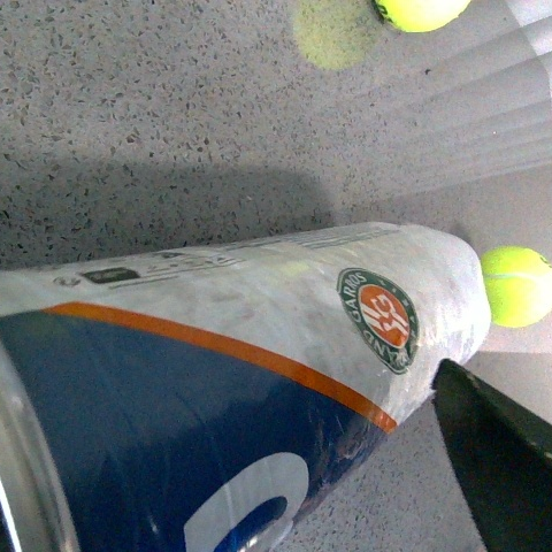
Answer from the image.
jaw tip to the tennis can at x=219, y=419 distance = 0.025 m
